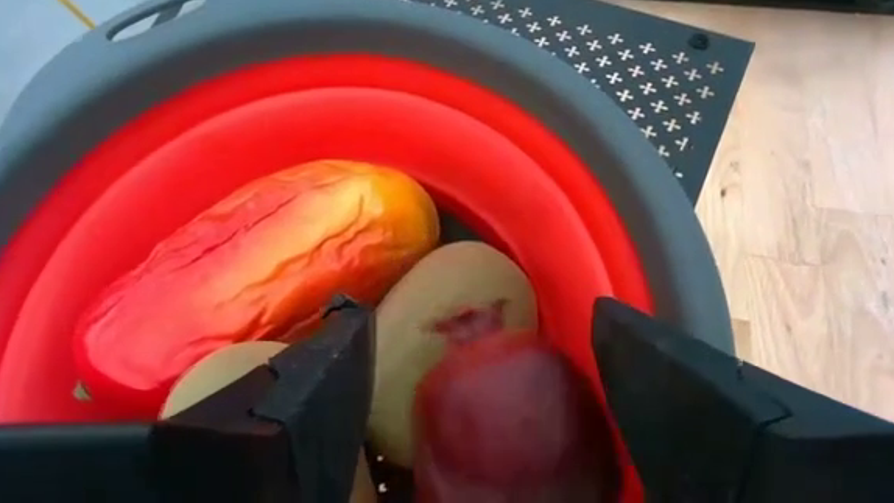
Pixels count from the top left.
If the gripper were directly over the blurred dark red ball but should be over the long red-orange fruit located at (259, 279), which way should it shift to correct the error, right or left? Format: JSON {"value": "left"}
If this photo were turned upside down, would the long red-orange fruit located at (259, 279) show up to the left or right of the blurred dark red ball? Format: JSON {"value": "right"}
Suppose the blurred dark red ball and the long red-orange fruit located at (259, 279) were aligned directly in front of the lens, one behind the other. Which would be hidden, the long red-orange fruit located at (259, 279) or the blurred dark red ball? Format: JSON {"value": "the long red-orange fruit"}
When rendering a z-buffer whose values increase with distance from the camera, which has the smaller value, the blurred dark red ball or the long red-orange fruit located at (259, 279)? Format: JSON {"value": "the blurred dark red ball"}
